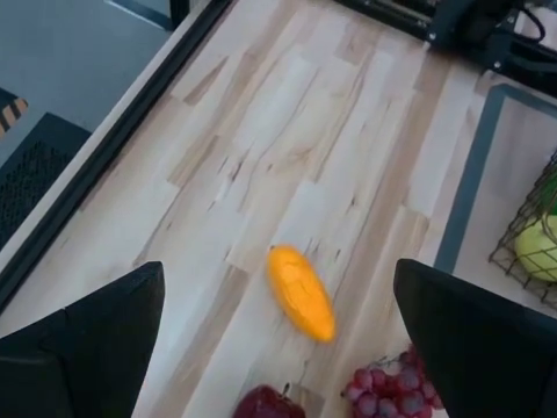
how far is the orange pepper at <299, 290> off the gripper centerline, left or right? Round it.
Answer: Right 0.05 meters.
Can you tell how far the dark red apple at <266, 400> is from the camera? Round it.
Answer: 0.36 meters.
How far does the arm still need to advance before the fingertips are even with the orange pepper at <299, 290>? Round it.
Answer: 0.25 meters.
